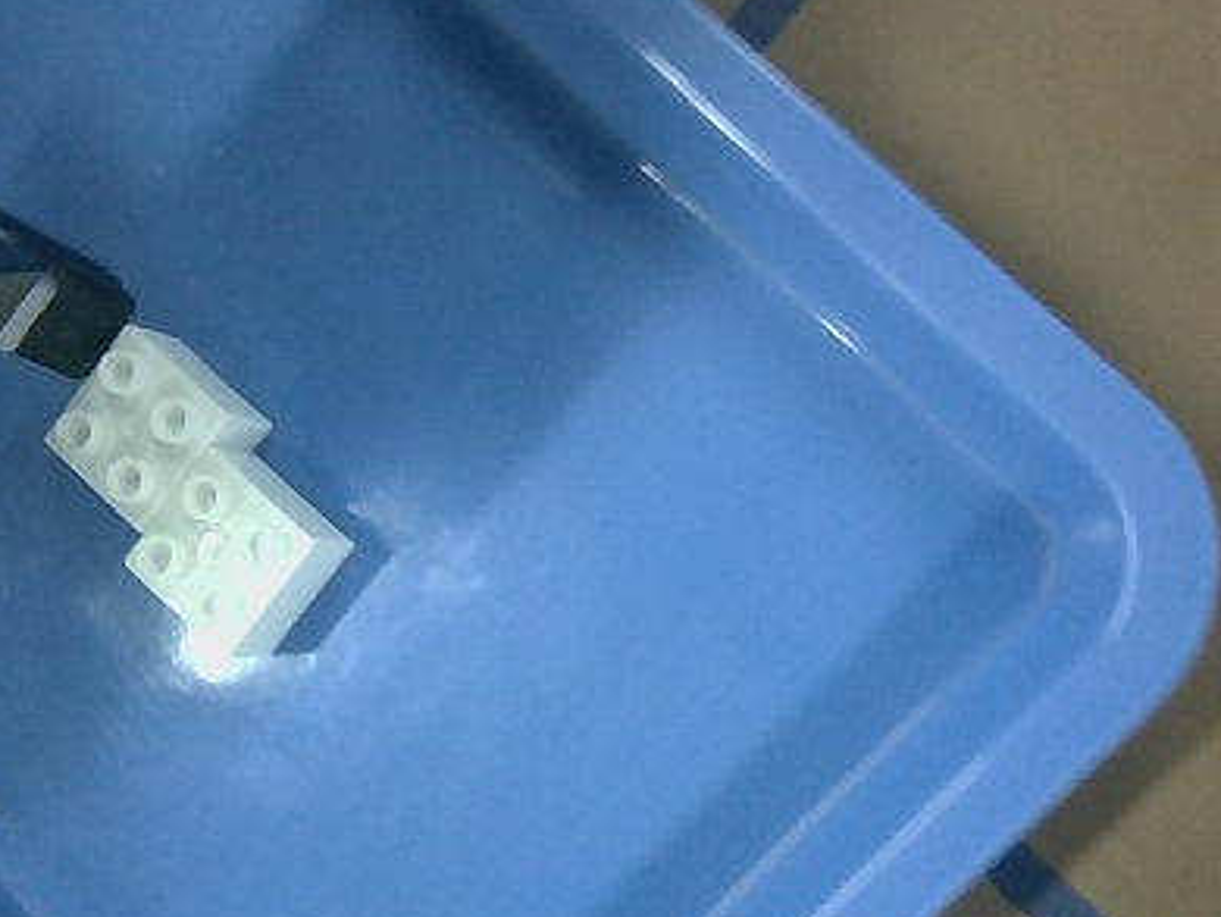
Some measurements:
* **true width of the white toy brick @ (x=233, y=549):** 3.6 cm
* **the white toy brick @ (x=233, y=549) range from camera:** 30.0 cm
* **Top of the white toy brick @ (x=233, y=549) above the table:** 2.3 cm
